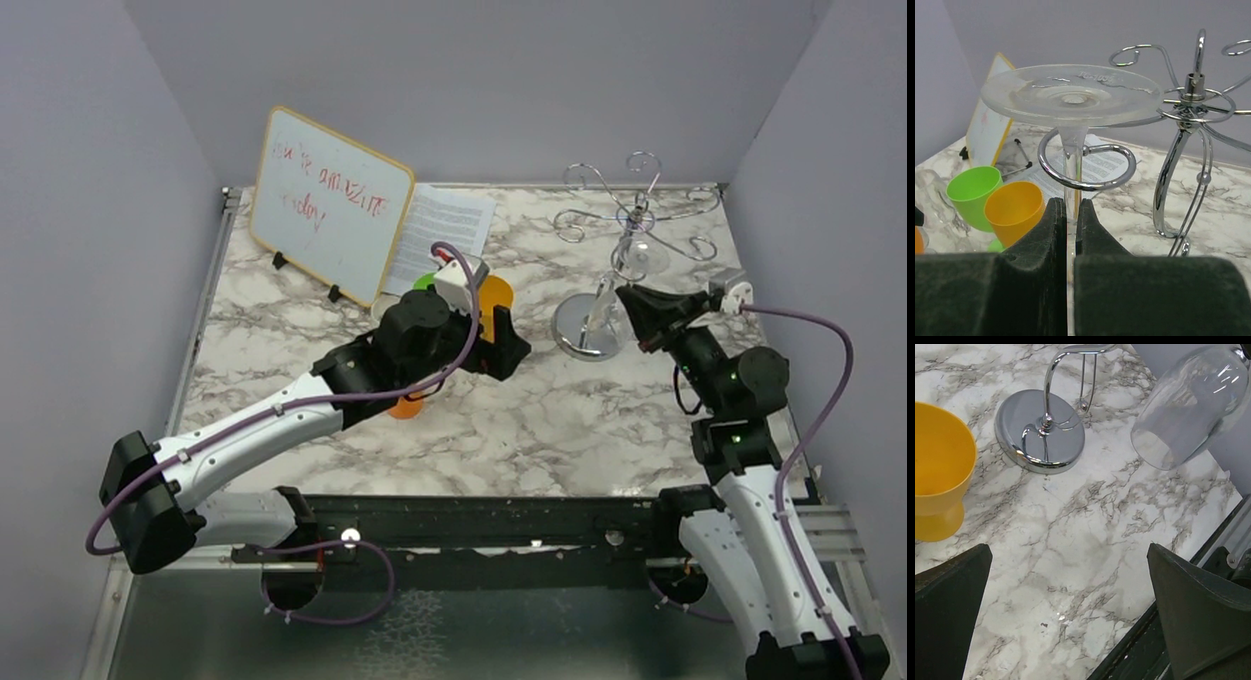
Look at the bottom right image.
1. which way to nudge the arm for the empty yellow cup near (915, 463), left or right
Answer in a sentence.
Compared with the jaws, the empty yellow cup near (915, 463) is off to the left.
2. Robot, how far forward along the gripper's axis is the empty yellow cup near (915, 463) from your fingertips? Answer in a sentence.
The approach-axis offset between the TCP and the empty yellow cup near (915, 463) is 13.5 cm.
